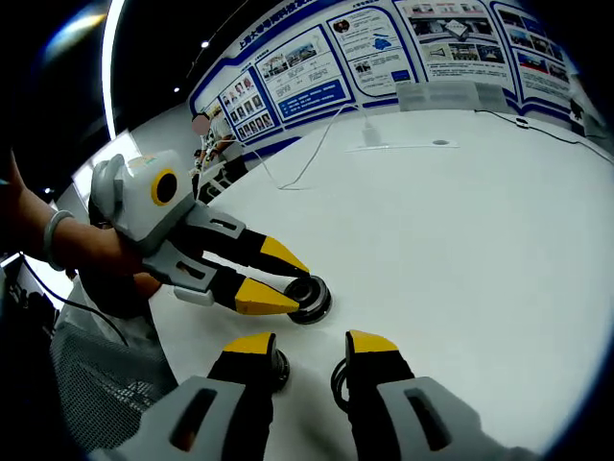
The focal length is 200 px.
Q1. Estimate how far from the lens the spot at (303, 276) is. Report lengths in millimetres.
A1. 174

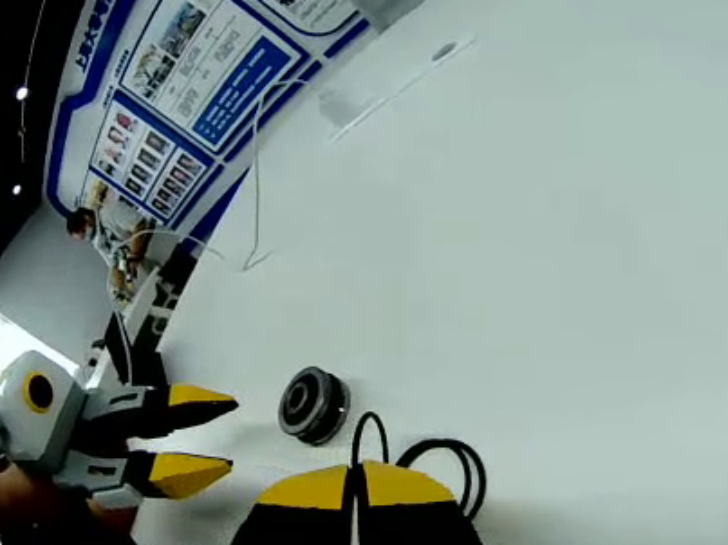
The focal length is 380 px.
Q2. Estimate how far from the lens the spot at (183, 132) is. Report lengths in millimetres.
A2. 2597

